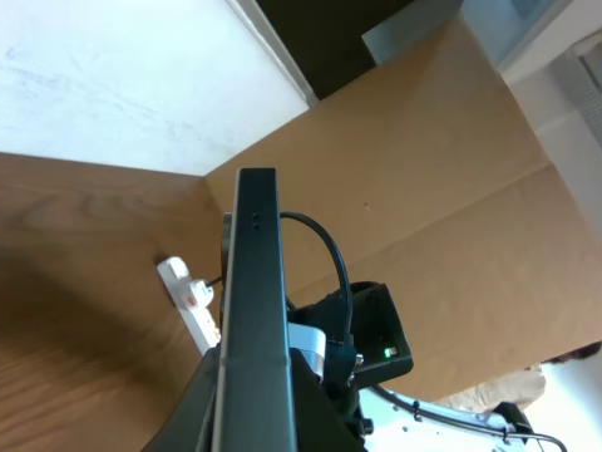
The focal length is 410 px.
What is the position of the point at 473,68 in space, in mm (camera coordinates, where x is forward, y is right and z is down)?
(974, 396, -364)

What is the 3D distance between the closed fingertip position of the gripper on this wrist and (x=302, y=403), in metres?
0.03

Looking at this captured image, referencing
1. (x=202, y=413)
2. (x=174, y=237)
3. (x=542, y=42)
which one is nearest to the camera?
(x=202, y=413)

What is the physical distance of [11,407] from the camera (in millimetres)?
373

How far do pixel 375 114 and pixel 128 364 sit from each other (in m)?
0.80

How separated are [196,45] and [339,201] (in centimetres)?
62.0

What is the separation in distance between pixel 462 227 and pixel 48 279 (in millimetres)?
875

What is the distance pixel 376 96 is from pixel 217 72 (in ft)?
1.70

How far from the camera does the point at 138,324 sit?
0.60m

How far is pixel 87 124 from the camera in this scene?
0.57 meters

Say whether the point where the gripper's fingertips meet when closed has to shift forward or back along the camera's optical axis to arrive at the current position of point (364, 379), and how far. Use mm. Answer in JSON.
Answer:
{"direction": "forward", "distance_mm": 214}

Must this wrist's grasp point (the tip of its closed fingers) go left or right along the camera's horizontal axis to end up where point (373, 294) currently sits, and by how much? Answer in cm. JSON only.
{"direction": "right", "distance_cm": 6.1}

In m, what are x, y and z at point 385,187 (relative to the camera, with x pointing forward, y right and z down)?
(1.046, 0.210, -0.096)

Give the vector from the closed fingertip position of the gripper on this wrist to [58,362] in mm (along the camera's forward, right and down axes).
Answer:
(349, -270, 123)

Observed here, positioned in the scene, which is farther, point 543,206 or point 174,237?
point 543,206

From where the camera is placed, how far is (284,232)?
3.711 ft

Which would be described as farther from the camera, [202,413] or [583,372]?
[583,372]

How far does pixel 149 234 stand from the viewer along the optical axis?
759mm

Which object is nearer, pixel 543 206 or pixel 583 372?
pixel 543 206

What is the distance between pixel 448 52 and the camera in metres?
0.98

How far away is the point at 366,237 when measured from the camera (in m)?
1.07

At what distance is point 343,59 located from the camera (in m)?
1.04

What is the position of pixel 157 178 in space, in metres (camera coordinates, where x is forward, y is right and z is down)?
(0.901, -0.327, -0.107)

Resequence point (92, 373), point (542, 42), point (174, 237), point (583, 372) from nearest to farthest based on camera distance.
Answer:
point (92, 373), point (174, 237), point (542, 42), point (583, 372)

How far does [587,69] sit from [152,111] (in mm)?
3539

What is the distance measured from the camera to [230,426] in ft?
0.20

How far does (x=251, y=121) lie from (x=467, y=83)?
0.51m
